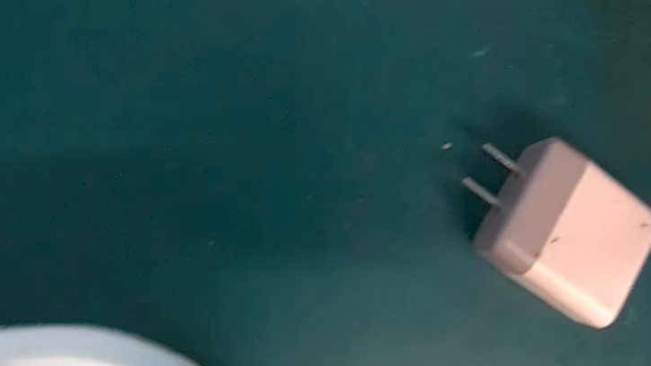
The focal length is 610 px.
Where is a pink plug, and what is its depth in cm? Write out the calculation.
Position in the image: (569, 231)
Opposite edges: (516, 281), (595, 163)
Size in pixels = sqrt((595 - 516)^2 + (281 - 163)^2) = 142 px
Actual size ≈ 4.1 cm
Distance from the camera = focal length * actual size / size in pixels = 610 * 4.1 / 142 = 17.6 cm
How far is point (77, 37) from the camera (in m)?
0.195
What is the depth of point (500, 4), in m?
0.217
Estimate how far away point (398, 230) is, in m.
0.201
